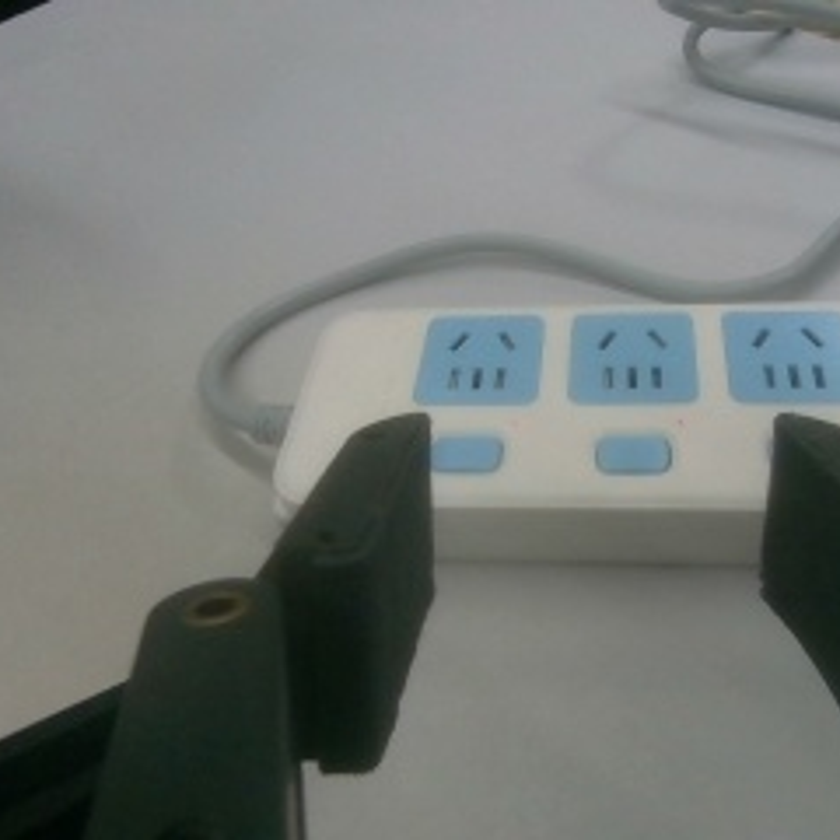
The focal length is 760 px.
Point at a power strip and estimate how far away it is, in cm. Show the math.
Pixel: (600, 407)
Edges: (610, 309), (610, 558)
Span in pixels = 558 - 309 = 249 px
True span: about 7.1 cm
Distance = focal length * true span / span in pixels = 760 * 7.1 / 249 = 21.7 cm
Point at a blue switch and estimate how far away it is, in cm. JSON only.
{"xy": [631, 453], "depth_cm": 18.9}
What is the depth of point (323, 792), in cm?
17.3
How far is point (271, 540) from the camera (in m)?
0.217
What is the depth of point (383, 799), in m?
0.171
